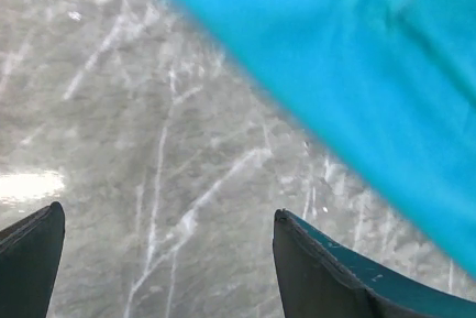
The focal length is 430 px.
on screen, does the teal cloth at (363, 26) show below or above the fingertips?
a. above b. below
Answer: a
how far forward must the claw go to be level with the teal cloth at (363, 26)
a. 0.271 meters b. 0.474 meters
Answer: a
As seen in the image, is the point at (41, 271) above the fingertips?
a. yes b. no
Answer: b
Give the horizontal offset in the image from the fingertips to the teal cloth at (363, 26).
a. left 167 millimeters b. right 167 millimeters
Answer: b
